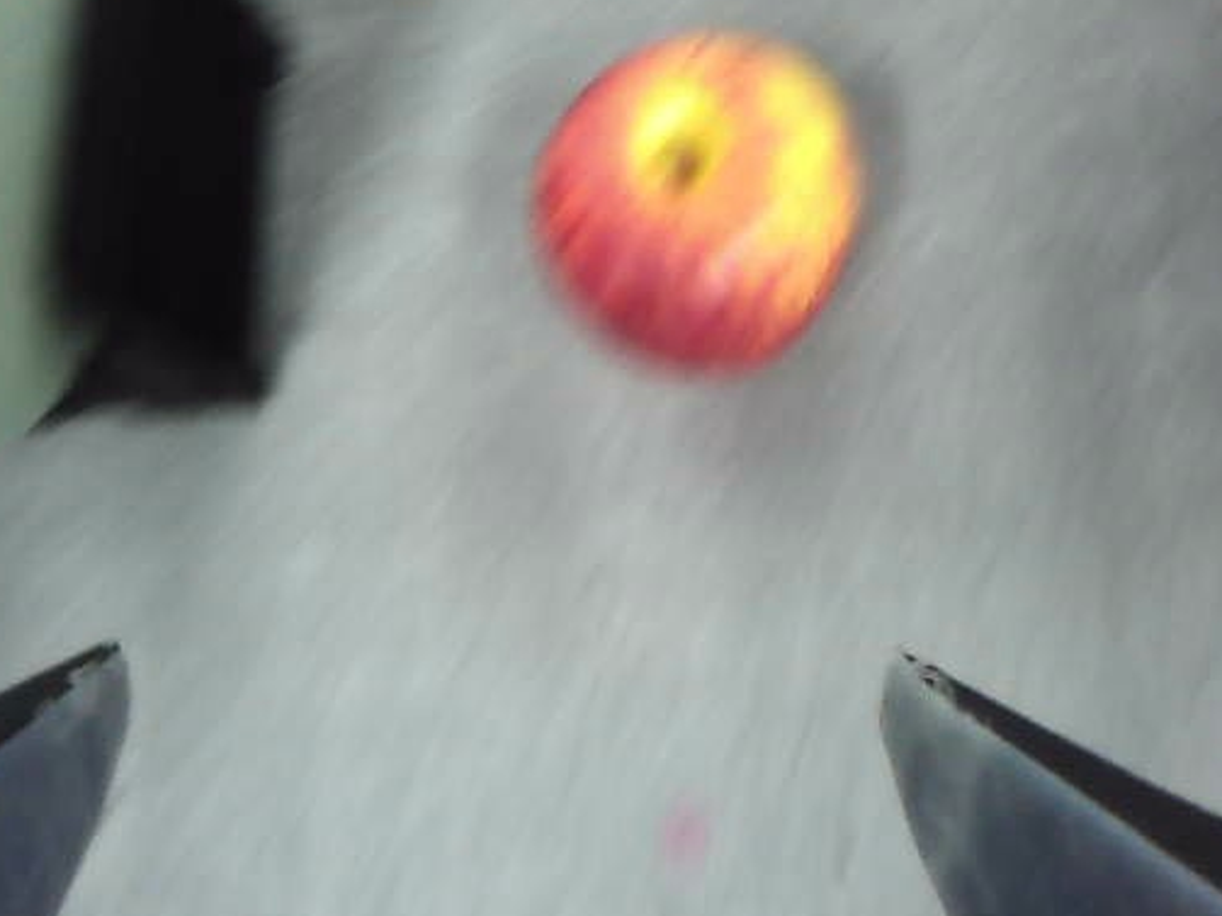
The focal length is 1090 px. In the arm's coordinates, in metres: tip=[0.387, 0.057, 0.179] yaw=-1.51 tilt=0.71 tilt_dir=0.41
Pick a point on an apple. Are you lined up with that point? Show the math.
Apple: pixel (700, 198)
Going straight down, the gripper lands at: (709, 765)
Error right in the picture ≈ 0.011 m
Error up in the picture ≈ 0.115 m
Picture right, in the arm's axes = (cos(yaw), sin(yaw)) = (cos(-1.51), sin(-1.51)) = (0.061, -0.998)
Picture up, in the arm's axes = (-sin(yaw), cos(yaw)) = (0.998, 0.061)
Move = error right × picture right + error up × picture up = 0.011 × (0.061, -0.998) + 0.115 × (0.998, 0.061) = (0.115, -0.004) m
Target = tip + move = (0.387, 0.057) + (0.115, -0.004) = (0.502, 0.053) m
Distance to move = √(0.115² + (-0.004)²) = 0.115 m
Lined up (within 0.02 m)? 0.115 ≥ 0.02, so no
